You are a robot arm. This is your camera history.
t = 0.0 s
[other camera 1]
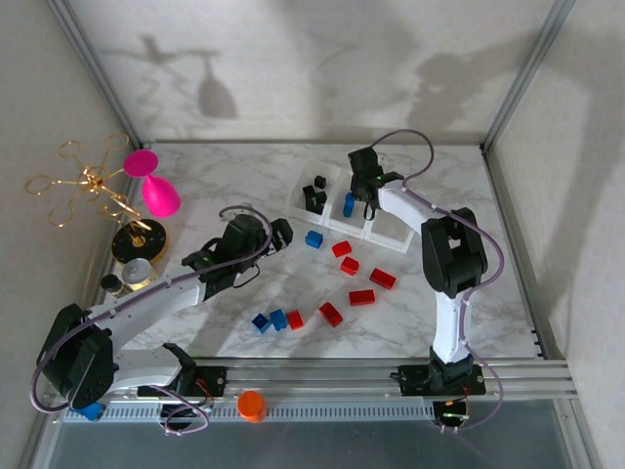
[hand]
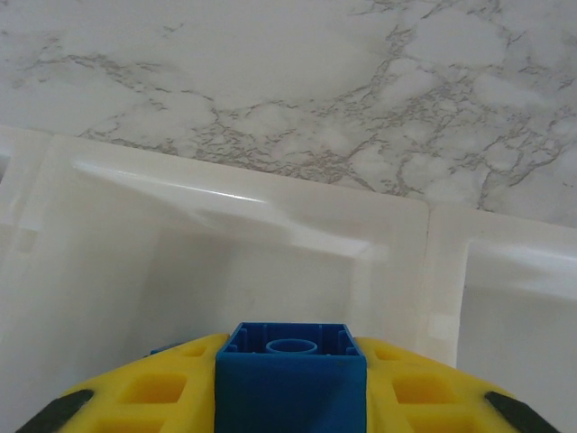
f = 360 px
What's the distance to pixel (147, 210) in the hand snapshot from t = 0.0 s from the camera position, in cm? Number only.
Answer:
14.1
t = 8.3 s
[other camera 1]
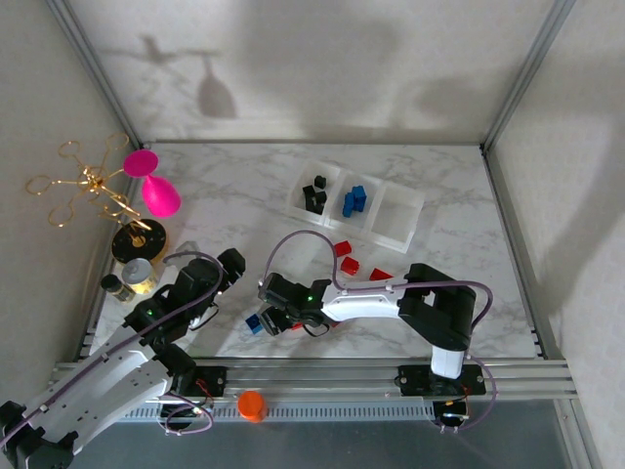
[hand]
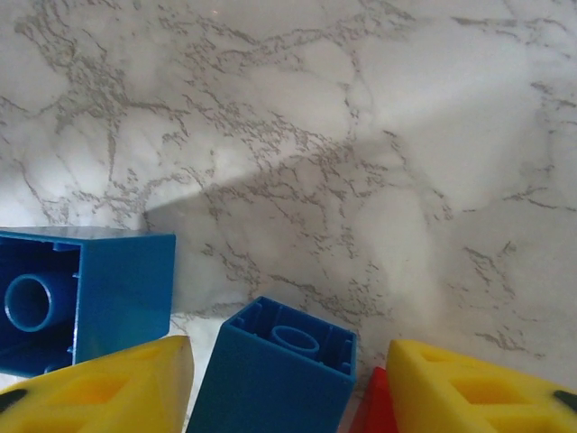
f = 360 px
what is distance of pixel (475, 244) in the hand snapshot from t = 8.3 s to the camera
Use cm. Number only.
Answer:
9.9
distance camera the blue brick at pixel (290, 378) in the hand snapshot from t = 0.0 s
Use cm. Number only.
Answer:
7.3
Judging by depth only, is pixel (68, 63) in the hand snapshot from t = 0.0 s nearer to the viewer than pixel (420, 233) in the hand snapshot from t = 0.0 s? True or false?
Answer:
False.
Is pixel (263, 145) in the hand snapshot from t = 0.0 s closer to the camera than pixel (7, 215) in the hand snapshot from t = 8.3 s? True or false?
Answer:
False.
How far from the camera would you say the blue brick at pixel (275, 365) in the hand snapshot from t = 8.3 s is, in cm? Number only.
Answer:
7.8
